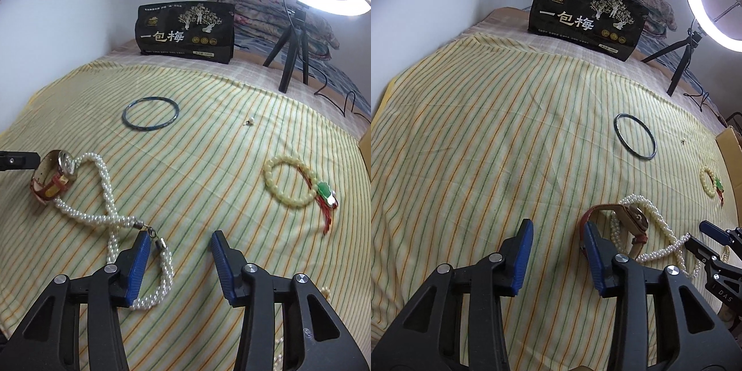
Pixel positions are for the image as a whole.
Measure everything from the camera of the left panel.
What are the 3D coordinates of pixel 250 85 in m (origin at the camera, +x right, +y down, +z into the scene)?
(0.108, -0.163, 0.240)

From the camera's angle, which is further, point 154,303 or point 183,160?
point 183,160

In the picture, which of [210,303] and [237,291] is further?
[210,303]

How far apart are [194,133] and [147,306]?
16.3 cm

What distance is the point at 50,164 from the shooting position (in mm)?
155

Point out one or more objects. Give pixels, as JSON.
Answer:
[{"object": "white wall", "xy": [41, 43]}]

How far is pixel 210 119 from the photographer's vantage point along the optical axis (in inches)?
7.56

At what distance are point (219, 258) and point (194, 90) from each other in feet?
0.73

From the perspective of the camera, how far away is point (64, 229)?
12.5 centimetres

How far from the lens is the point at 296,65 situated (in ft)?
1.44

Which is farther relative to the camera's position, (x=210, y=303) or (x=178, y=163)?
(x=178, y=163)

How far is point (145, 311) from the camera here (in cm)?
9.5

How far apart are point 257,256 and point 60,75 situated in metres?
0.53

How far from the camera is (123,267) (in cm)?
7.4

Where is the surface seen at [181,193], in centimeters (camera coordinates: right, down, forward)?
(-0.3, 0.7, 14.2)

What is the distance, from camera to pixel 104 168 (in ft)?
0.51

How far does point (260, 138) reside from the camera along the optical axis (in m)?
0.18

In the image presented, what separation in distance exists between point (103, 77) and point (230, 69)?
25.1 centimetres
